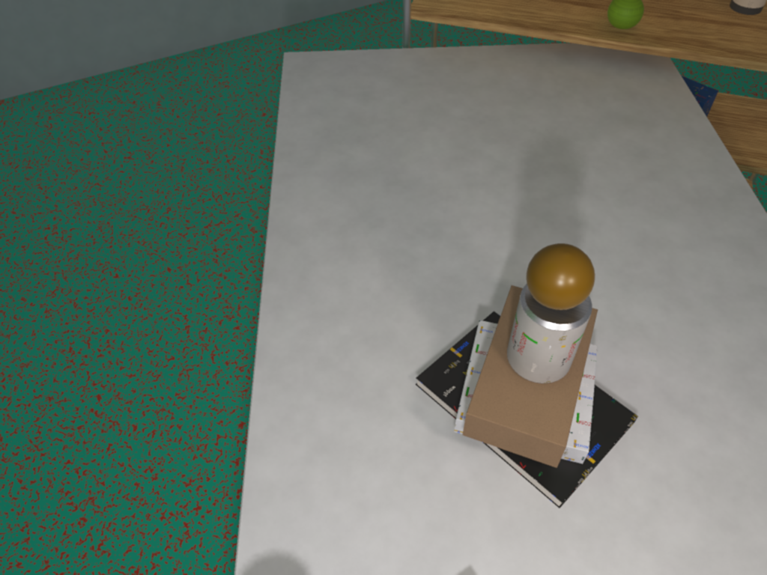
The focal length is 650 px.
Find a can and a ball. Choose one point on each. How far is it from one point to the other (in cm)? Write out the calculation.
Can: pixel (545, 338), depth ~ 66.8 cm
Ball: pixel (560, 276), depth ~ 61.6 cm
Difference across the image ~ 6.3 cm
Depth difference = 66.8 - 61.6 = 5.2 cm
Straight-line distance = sqrt(difference across the image**2 + depth difference**2) = sqrt(6.3**2 + 5.2**2) = 8.2 cm
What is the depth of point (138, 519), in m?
1.42
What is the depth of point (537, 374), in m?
0.72
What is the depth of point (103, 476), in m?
1.48
